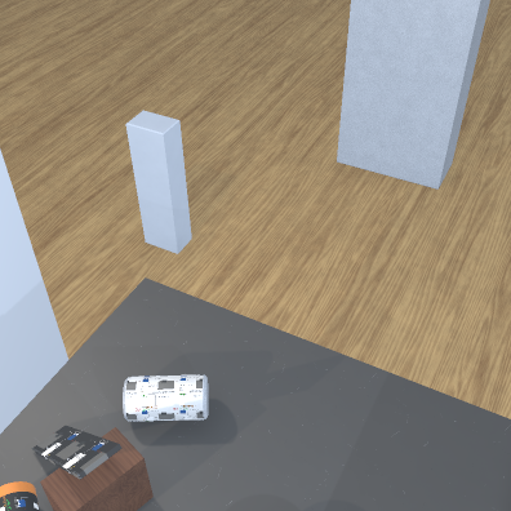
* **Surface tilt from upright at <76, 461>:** 48°
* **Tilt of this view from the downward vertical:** 48°
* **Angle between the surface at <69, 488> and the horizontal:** 0°
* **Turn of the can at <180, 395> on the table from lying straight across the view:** 2°
